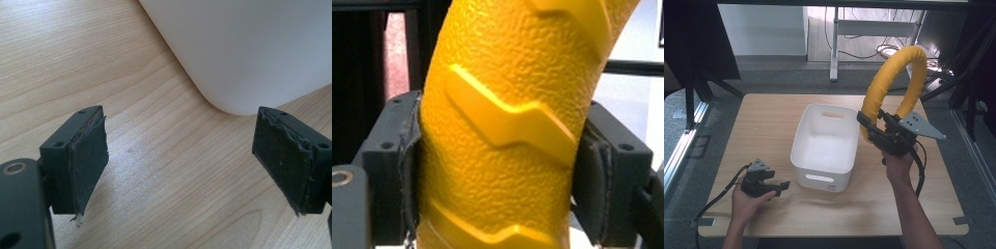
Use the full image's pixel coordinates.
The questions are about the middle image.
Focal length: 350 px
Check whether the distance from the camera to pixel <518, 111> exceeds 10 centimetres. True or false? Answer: False.
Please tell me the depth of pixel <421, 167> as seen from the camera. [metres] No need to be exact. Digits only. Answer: 0.08
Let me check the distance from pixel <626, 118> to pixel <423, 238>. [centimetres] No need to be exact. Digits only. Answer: 169
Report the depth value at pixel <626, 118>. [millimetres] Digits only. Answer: 1662
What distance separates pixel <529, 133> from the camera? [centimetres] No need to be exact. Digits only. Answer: 7
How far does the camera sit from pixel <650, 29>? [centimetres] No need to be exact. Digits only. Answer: 149
